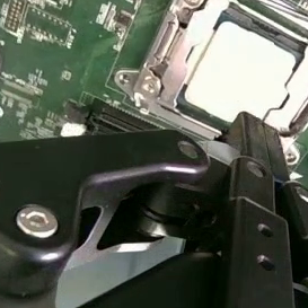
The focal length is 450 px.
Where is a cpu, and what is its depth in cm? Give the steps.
Pixel: (241, 70)
Opposite edges: (220, 117), (263, 37)
Size in pixels = √((263 - 220)² + (117 - 37)²) = 91 px
True size ≈ 4.2 cm
Distance from the camera = focal length × true size / size in pixels = 450 × 4.2 / 91 = 20.8 cm
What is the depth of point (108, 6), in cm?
19.7
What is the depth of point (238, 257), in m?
0.08
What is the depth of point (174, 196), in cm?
10.8
